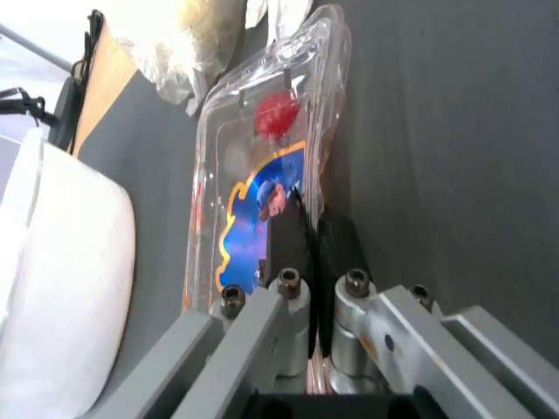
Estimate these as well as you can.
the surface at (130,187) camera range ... 325 mm
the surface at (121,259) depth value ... 264 mm
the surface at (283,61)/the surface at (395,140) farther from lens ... the surface at (283,61)
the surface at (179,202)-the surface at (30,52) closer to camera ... the surface at (179,202)
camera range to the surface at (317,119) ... 138 mm
